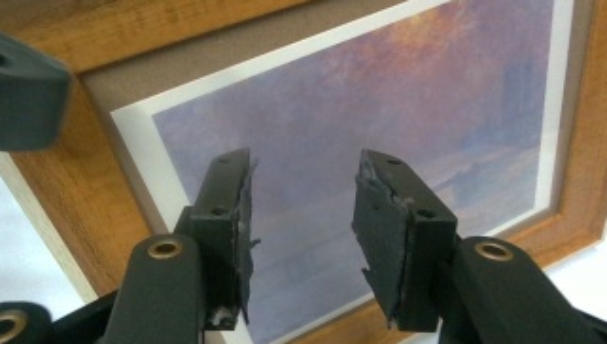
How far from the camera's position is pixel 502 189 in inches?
7.42

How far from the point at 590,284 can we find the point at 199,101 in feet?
0.801

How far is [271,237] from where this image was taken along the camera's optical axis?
0.148 m

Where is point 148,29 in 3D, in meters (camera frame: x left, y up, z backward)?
(0.035, 0.032, -0.089)

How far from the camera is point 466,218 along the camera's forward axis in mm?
193

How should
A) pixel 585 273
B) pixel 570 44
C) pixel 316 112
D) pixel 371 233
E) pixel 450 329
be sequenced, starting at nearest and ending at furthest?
pixel 450 329
pixel 371 233
pixel 316 112
pixel 570 44
pixel 585 273

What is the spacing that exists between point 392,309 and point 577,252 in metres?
0.208

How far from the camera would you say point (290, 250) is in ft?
0.514

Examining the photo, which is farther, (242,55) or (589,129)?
(589,129)

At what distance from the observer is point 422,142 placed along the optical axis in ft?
0.500

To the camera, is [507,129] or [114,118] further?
[507,129]

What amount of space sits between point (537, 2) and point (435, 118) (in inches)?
1.81

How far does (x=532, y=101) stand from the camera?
6.60 inches

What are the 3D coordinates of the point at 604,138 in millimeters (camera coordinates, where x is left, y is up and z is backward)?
(-130, 14, -191)

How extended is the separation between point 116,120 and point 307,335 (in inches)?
5.13

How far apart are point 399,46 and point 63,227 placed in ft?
0.335

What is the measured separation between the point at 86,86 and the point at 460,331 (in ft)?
0.291

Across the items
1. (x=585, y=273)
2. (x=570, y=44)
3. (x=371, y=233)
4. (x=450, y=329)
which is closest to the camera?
(x=450, y=329)

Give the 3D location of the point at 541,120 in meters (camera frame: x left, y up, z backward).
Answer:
(-0.096, 0.021, -0.176)

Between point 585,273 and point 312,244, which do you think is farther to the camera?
point 585,273

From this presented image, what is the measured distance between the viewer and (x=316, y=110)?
0.119 m

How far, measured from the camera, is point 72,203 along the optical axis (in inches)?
3.67

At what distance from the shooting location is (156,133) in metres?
0.098
